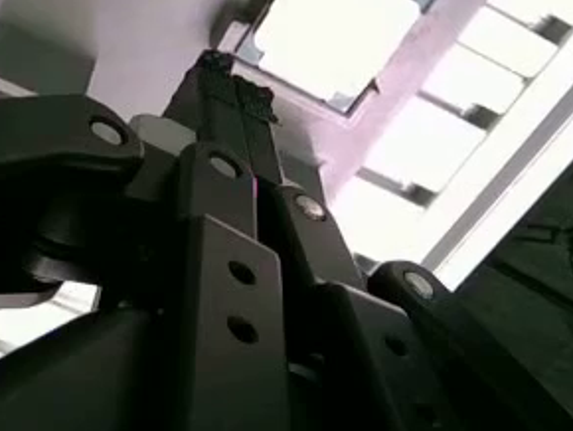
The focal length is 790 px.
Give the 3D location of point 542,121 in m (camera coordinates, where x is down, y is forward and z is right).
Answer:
(-0.036, 0.313, 0.096)

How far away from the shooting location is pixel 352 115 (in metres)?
0.279

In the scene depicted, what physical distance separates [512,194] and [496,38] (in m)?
0.070

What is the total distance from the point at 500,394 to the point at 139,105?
8.06 inches

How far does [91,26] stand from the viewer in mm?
264

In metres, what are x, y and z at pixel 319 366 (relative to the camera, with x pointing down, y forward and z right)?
(0.018, 0.100, 0.004)

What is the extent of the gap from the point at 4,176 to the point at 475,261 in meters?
0.281

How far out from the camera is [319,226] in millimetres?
127

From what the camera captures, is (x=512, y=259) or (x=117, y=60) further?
(x=512, y=259)

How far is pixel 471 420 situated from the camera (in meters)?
0.108

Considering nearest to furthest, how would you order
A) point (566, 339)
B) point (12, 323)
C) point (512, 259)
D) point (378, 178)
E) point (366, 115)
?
point (366, 115) < point (378, 178) < point (12, 323) < point (512, 259) < point (566, 339)

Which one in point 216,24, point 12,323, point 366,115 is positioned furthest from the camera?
point 12,323

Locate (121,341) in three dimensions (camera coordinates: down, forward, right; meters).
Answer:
(0.013, 0.083, -0.017)

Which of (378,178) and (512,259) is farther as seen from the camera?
(512,259)

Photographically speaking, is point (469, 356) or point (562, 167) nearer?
point (469, 356)

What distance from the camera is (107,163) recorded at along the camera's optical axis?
4.15 inches

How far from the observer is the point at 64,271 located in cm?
10.6

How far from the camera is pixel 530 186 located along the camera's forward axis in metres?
0.329

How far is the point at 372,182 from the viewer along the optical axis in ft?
1.063

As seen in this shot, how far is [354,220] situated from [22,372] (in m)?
0.265

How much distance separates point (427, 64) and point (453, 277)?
10.6 cm

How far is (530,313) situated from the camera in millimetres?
1524

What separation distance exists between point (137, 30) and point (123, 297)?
18.1 centimetres
